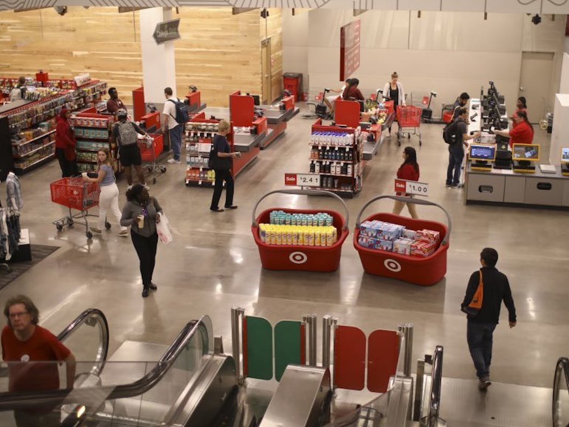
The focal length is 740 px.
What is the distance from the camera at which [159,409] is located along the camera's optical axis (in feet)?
17.6

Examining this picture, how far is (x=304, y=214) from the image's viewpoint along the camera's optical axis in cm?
1025

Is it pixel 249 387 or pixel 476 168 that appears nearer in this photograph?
pixel 249 387

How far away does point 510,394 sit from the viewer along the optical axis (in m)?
7.16

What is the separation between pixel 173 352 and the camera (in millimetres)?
6297

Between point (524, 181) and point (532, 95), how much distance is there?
753 cm

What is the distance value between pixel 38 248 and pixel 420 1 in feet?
22.1

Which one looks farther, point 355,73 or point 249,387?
point 355,73

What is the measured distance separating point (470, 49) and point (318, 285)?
11.5 m

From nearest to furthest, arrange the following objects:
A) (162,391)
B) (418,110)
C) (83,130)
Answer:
(162,391) < (83,130) < (418,110)

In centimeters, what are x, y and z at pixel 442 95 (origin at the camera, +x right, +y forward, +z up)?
(419, 1957, 314)

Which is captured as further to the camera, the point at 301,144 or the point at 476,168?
the point at 301,144

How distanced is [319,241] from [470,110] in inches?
287

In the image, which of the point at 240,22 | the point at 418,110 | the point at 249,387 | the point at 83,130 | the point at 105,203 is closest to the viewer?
the point at 249,387

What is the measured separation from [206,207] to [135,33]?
9.98 meters

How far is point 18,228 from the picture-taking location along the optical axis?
10190 mm

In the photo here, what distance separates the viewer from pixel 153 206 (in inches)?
352

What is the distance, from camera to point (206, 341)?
692 centimetres

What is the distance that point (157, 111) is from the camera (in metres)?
16.2

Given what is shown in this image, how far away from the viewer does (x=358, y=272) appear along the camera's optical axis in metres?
10.00

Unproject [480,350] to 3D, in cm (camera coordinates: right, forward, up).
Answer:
(191, 721, -134)

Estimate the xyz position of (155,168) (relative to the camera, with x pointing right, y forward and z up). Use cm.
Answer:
(-251, 1443, 87)

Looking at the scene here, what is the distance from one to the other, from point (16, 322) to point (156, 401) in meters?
1.16
